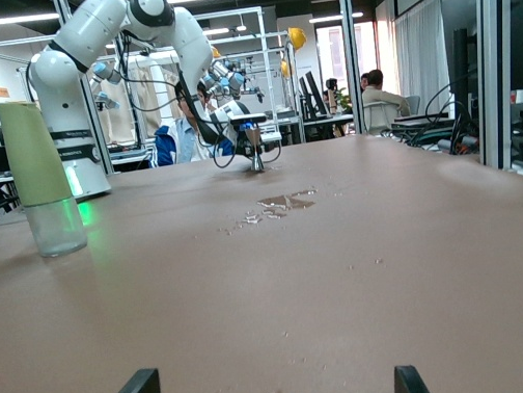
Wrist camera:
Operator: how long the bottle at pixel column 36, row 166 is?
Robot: 23.2cm
